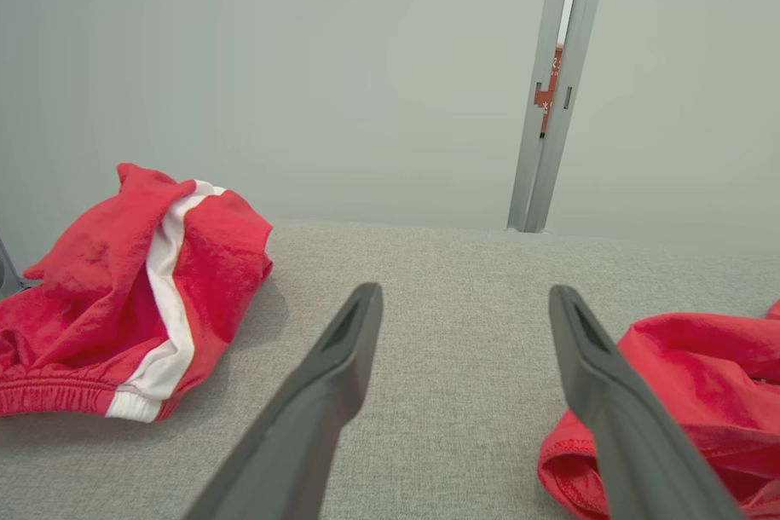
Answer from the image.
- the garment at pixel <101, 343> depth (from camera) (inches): 8.4
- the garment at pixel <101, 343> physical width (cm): 16.3
